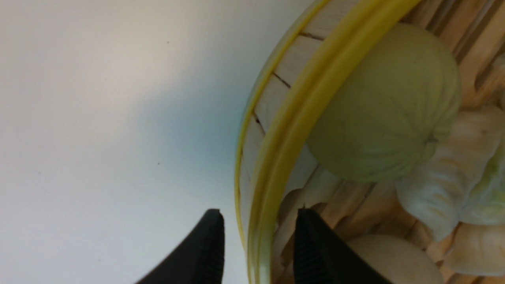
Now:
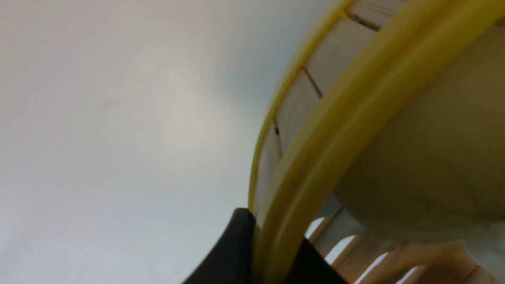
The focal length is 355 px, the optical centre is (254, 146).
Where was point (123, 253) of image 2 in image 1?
out of view
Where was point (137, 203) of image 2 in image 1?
[16, 224]
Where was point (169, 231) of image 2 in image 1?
[70, 267]
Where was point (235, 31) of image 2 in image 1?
out of view
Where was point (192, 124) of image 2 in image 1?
[109, 102]
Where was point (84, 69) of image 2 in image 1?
out of view
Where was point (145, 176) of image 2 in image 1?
[29, 182]
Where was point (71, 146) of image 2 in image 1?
out of view
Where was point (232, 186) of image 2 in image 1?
[174, 203]
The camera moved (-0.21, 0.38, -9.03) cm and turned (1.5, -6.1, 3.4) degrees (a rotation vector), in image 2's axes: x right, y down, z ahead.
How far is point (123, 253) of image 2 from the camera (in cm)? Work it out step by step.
Match in image 1: out of view, so can't triangulate
Depth: about 27.7 cm
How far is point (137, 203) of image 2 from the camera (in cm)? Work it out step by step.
Match in image 1: (16, 224)
Lens distortion: small
Corrected for the turn = (16, 224) rotated by (-1.5, 6.1, -3.4) degrees = (71, 241)
Disparity in x = 71 - 137 = -66 px
Pixels from centre = 71 - 254 = -183 px
Depth = (focal length * move right - pixels from centre * move ahead) / disparity = (355 * (-0.21) - (-183) * (-9.03)) / (-66) = (-74.55 - 1652.49) / (-66) = -1727.04 / (-66) = 26.2 cm
